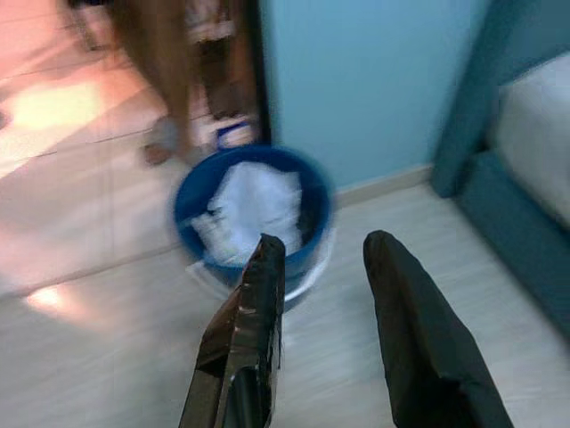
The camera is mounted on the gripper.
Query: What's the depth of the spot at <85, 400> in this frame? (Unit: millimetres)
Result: around 763 millimetres
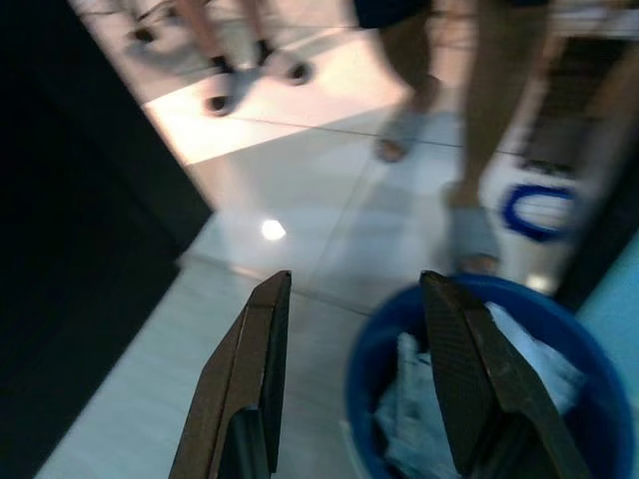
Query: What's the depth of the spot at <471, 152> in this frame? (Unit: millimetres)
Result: around 746 millimetres
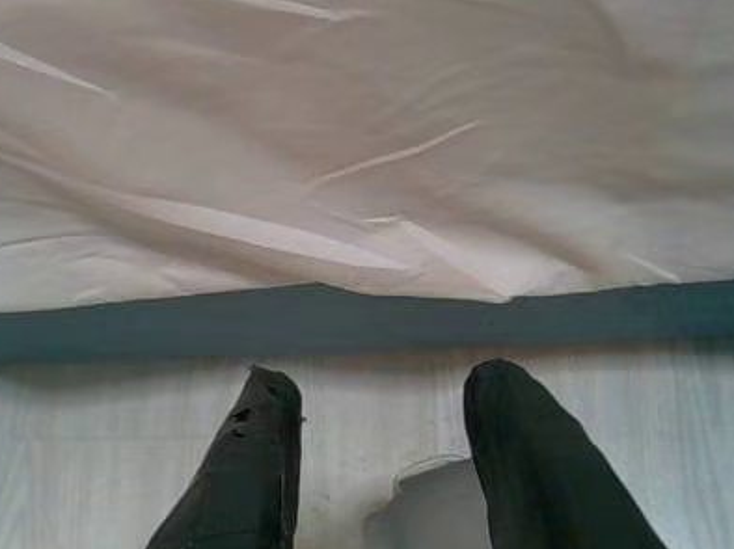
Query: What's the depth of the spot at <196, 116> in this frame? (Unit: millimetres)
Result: around 254 millimetres
